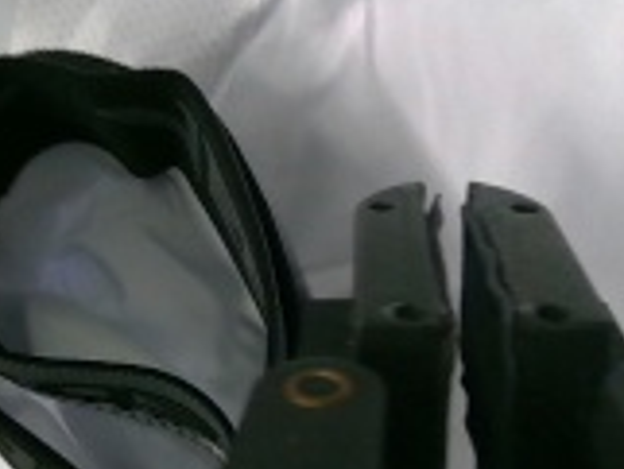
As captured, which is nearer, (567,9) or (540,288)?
(540,288)

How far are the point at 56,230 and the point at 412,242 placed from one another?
0.09 m

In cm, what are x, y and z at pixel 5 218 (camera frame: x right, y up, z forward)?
(-5.6, 0.3, 15.7)

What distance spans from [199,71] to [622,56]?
8.0 centimetres

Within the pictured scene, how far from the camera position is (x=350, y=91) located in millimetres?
168

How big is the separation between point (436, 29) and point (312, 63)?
2.6 centimetres

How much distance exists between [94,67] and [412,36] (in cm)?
6.2

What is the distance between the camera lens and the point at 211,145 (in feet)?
0.42

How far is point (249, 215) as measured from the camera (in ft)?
0.41

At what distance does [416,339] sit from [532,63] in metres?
0.09

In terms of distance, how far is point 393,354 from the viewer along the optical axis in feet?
0.25

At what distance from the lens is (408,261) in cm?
8.7

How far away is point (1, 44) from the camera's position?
9.40 inches

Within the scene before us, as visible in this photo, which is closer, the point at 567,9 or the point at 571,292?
the point at 571,292

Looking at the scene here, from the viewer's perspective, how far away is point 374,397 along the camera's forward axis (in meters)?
0.07

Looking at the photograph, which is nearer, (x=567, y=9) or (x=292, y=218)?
(x=567, y=9)

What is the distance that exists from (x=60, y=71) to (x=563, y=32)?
86 mm

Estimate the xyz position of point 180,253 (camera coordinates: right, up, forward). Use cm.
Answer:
(-2.4, -0.3, 15.5)

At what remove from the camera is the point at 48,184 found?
0.521 ft

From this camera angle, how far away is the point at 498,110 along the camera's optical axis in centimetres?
15.0

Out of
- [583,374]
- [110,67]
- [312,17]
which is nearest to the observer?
[583,374]

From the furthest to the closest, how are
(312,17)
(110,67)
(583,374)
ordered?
(312,17), (110,67), (583,374)

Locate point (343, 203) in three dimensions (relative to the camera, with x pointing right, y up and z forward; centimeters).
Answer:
(0.6, 0.6, 16.4)
